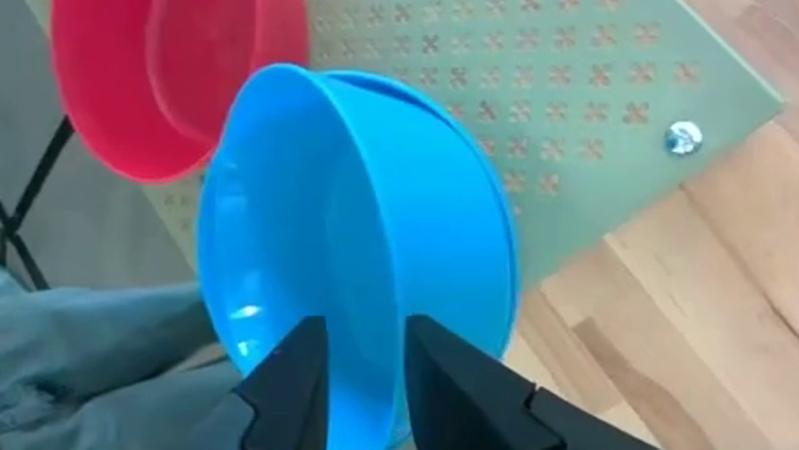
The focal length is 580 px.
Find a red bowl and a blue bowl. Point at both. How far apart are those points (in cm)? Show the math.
Red bowl: pixel (179, 7), depth ≈ 26.0 cm
Blue bowl: pixel (293, 242), depth ≈ 20.3 cm
Difference in the image plane ≈ 12.1 cm
Depth difference = 26.0 - 20.3 = 5.7 cm
Total distance = √(difference in the image plane² + depth difference²) = √(12.1² + 5.7²) = 13.4 cm
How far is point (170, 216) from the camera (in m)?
0.290
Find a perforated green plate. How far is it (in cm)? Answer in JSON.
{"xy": [528, 23], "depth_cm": 18.3}
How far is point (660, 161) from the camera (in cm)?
16.9
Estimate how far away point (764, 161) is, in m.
0.261
